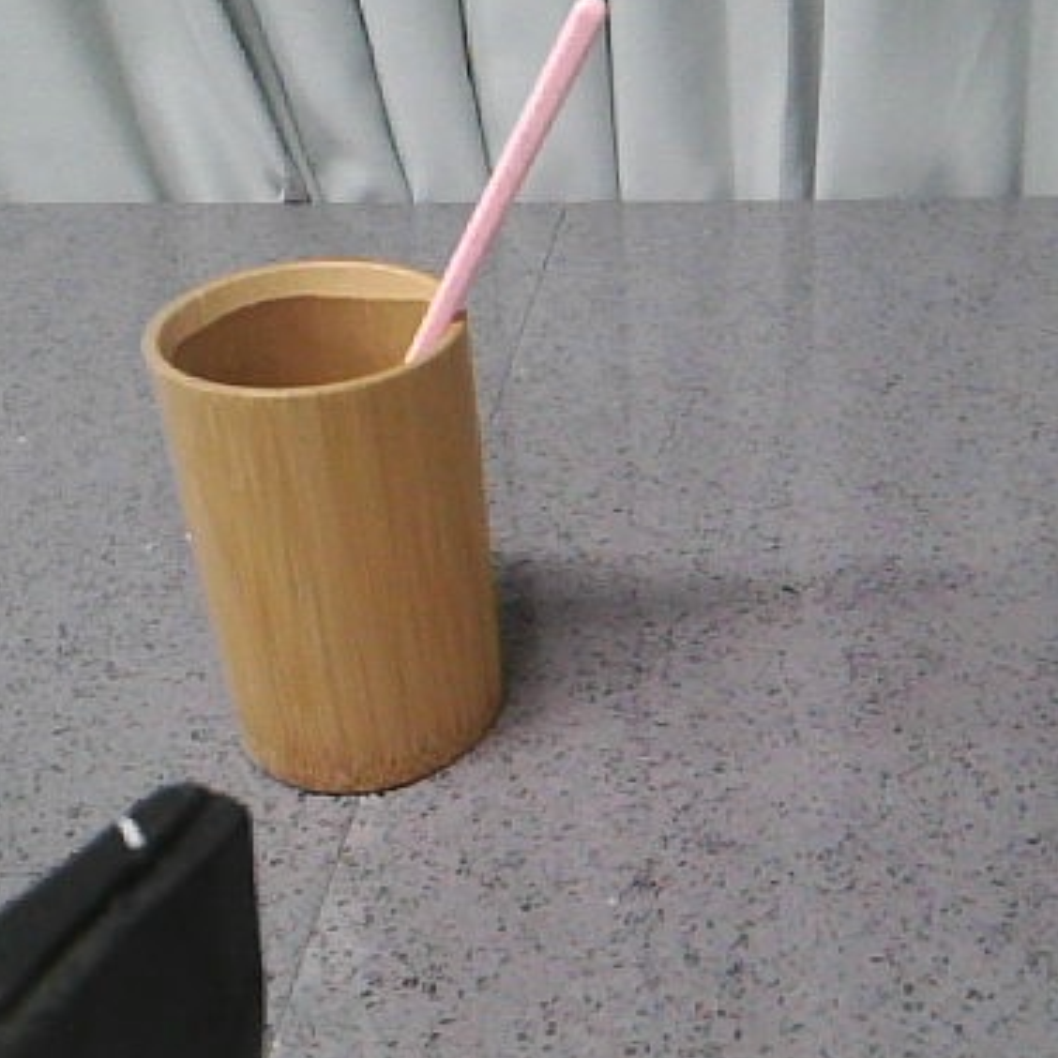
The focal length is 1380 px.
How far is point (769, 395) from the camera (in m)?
0.588
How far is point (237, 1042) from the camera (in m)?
0.111
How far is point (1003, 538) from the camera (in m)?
0.493
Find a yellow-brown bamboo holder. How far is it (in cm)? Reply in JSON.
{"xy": [336, 530], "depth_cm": 34.9}
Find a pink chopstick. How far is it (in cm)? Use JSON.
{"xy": [505, 181], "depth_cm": 33.9}
